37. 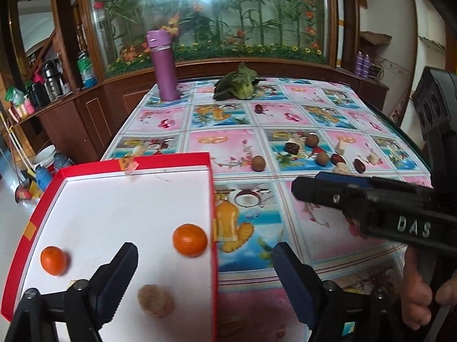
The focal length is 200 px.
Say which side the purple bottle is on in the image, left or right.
Left.
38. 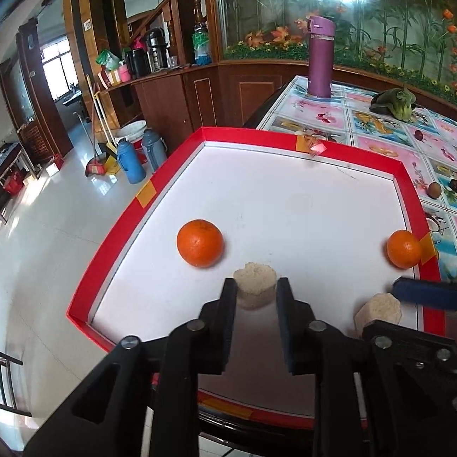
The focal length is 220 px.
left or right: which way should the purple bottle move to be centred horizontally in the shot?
Left.
